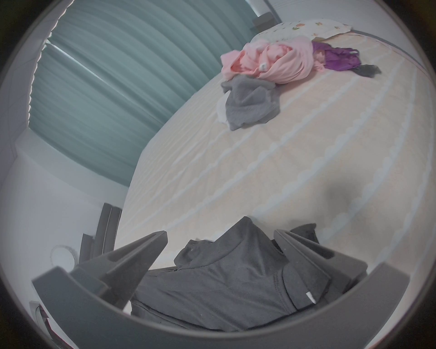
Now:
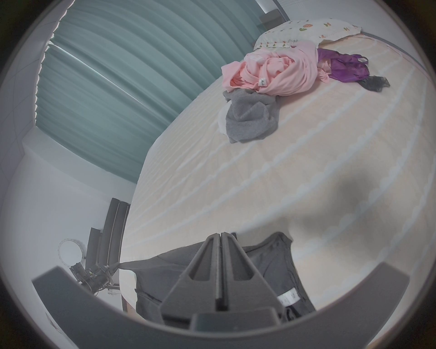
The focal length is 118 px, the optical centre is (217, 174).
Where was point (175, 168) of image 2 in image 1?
[171, 163]
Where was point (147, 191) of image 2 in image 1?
[140, 191]
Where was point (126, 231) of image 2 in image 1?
[118, 236]
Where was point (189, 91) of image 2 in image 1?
[184, 92]
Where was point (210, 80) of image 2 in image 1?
[205, 81]
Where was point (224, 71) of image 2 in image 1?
[223, 59]
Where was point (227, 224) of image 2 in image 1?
[235, 213]
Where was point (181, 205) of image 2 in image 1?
[178, 200]
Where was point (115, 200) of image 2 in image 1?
[107, 205]
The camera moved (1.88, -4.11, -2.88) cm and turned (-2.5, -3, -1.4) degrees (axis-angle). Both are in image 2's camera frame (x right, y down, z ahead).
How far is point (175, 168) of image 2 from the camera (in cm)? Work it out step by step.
In image 1: (171, 163)
Lens distortion: small
With the camera's turn undone = (171, 163) rotated by (2.5, 3, 1.4) degrees = (178, 157)
Parallax in y = 157 − 168 = -11 px
Pixels from centre = 157 − 174 = -17 px
Depth = (focal length × move down − pixels from centre × move ahead) / parallax = (118 × (-4.11) − (-17) × (-2.88)) / (-11) = (-484.98 − 48.96) / (-11) = -533.94 / (-11) = 48.5 cm
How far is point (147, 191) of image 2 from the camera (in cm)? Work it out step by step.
In image 1: (140, 191)
Lens distortion: too large to triangulate
Estimated depth ≈ 64.4 cm
